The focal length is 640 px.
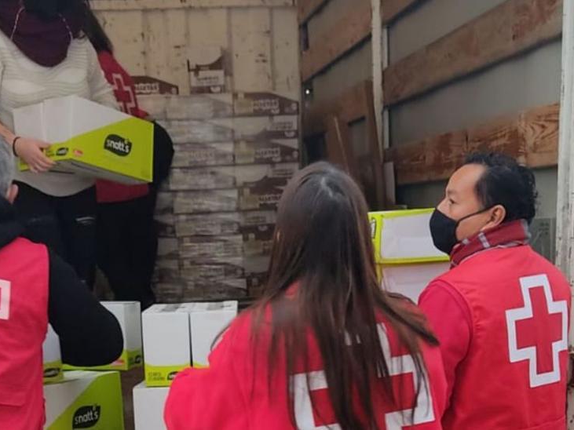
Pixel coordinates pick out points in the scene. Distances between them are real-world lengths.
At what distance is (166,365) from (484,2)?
188 cm

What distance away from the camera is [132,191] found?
4133 mm

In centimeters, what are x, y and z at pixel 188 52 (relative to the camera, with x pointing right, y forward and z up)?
(-76, 490, 127)

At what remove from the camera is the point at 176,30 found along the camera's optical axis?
4.87m

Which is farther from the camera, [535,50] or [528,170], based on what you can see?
[535,50]

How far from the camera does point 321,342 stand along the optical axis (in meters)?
1.20

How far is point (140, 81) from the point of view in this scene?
4.84m

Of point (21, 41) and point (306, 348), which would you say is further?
point (21, 41)

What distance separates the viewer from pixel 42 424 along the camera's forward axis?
1747 millimetres

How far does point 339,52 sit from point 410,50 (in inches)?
34.8

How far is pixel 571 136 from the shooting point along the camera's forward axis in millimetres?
2076

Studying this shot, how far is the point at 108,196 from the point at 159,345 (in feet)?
6.80

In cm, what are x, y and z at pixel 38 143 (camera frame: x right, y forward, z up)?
(-96, 236, 27)

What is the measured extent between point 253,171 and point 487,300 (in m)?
3.35

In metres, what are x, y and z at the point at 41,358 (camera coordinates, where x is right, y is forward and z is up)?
(-0.69, 1.72, -0.40)

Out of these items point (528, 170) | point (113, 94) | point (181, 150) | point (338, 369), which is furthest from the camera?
point (181, 150)

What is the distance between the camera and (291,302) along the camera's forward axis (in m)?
1.23

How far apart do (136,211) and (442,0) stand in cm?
237

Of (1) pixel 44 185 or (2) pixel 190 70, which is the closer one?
(1) pixel 44 185

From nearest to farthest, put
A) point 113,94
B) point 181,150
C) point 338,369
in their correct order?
point 338,369 → point 113,94 → point 181,150

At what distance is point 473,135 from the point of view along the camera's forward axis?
2.77 metres

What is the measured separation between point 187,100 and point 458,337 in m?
3.59

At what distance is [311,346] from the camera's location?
3.96 ft
